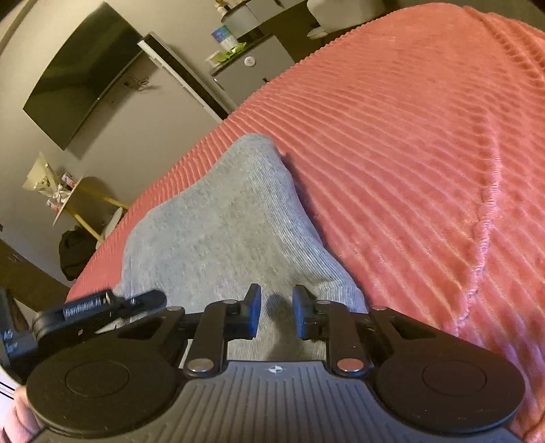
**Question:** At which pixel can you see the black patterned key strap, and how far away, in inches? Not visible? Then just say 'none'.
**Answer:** none

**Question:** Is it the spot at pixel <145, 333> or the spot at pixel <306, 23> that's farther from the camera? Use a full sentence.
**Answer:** Between the spot at pixel <145, 333> and the spot at pixel <306, 23>, the more distant from the lens is the spot at pixel <306, 23>.

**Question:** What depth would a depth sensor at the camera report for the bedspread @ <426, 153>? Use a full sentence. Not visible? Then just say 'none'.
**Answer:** Measured from the camera, the bedspread @ <426, 153> is 6.5 in away.

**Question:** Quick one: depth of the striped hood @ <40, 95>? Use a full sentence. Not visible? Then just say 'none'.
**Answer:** none

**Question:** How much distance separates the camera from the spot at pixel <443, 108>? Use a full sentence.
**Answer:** The distance between the lens and the spot at pixel <443, 108> is 6.9 in.

